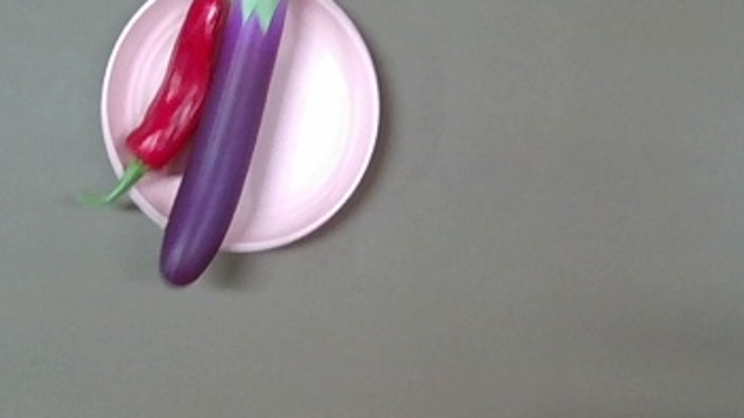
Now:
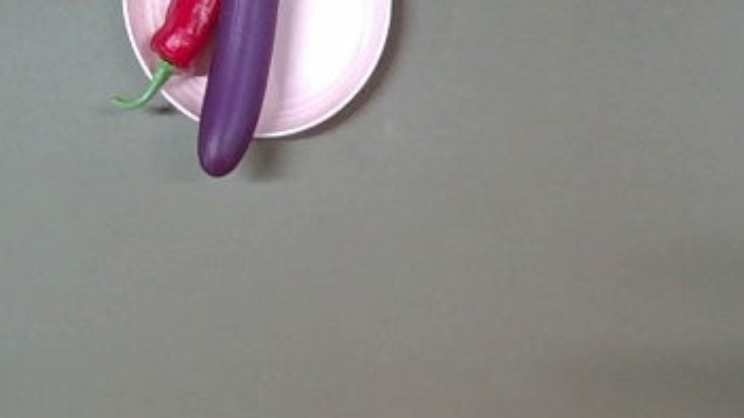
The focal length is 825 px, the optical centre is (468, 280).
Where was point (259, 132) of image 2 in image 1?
[227, 242]
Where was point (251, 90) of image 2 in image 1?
[224, 198]
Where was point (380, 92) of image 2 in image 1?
[357, 213]
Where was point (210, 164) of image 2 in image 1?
[172, 271]
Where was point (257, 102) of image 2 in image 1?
[229, 212]
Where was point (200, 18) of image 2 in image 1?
[180, 122]
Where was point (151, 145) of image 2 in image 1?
[113, 243]
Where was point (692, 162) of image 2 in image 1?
[667, 315]
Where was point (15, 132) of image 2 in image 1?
out of view
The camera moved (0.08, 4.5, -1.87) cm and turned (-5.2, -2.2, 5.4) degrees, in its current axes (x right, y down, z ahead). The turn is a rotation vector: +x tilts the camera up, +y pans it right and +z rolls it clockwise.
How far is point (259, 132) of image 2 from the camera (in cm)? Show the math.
In image 1: (227, 242)
Lens distortion: small
Corrected for the turn = (227, 242) rotated by (5.2, 2.2, -5.4) degrees = (253, 189)
Parallax in y = 189 - 132 = 57 px
Pixels from centre = 189 - 280 = -91 px
Depth = (focal length * move down - pixels from centre * move ahead) / parallax = (825 * 4.5 - (-91) * (-1.87)) / 57 = (3712.5 - 170.17) / 57 = 3542.33 / 57 = 62.1 cm
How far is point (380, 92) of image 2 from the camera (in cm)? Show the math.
In image 1: (357, 213)
Lens distortion: small
Corrected for the turn = (357, 213) rotated by (5.2, 2.2, -5.4) degrees = (379, 147)
Parallax in y = 147 - 92 = 55 px
Pixels from centre = 147 - 280 = -133 px
Depth = (focal length * move down - pixels from centre * move ahead) / parallax = (825 * 4.5 - (-133) * (-1.87)) / 55 = (3712.5 - 248.71) / 55 = 3463.79 / 55 = 63.0 cm
